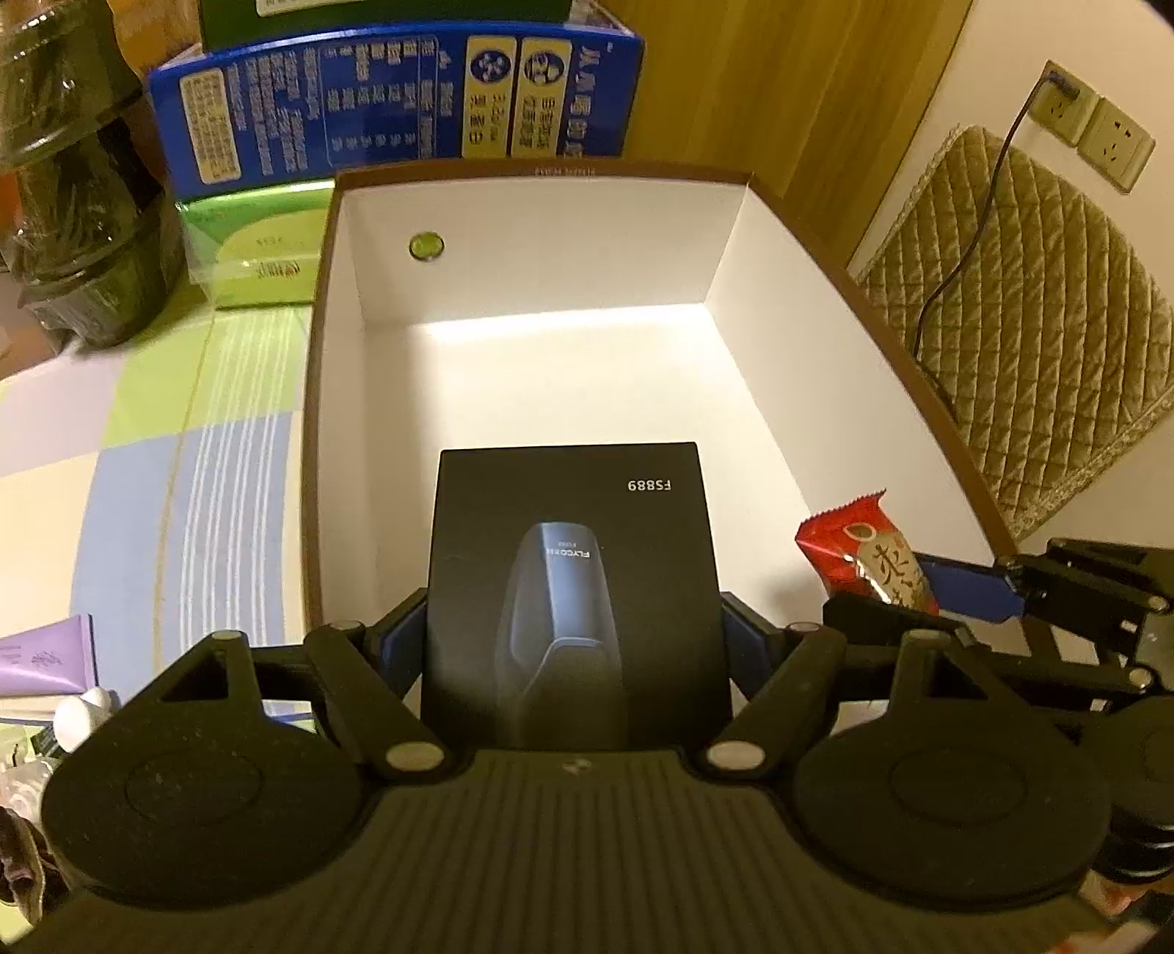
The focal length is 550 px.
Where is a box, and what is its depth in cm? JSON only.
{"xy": [572, 574], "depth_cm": 13.8}
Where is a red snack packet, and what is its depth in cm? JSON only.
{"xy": [853, 544], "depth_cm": 16.5}
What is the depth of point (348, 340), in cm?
24.5
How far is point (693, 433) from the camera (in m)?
0.322
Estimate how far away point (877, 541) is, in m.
0.166
